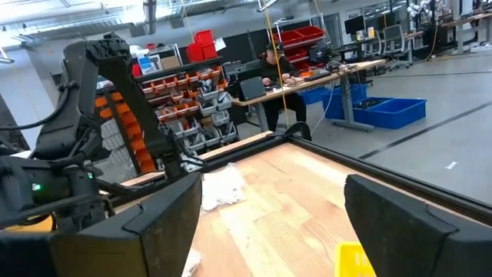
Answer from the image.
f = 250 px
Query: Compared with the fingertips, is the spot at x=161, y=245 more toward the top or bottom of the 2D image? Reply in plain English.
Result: The spot at x=161, y=245 is nearer the bottom of the 2D image than the fingertips.
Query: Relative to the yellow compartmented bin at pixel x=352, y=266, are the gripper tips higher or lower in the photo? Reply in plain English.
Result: The gripper tips are higher in the photo.
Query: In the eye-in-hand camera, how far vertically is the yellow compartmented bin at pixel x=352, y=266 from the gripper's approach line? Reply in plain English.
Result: To bring the jaws onto the yellow compartmented bin vertically in the wrist view, the gripper should travel 18.2 cm down.
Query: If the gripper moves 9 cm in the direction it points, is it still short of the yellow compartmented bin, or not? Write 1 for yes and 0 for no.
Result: 1
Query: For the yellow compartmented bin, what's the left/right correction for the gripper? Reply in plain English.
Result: The arm's lateral step to align the jaws with the yellow compartmented bin is 11.1 cm right.
